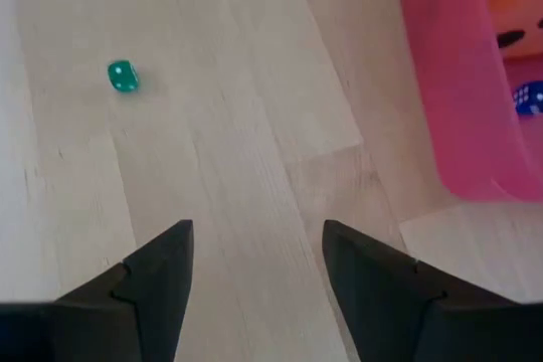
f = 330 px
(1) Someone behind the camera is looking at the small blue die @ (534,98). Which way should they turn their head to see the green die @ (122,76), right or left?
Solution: left
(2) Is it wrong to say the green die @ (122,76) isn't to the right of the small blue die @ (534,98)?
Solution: no
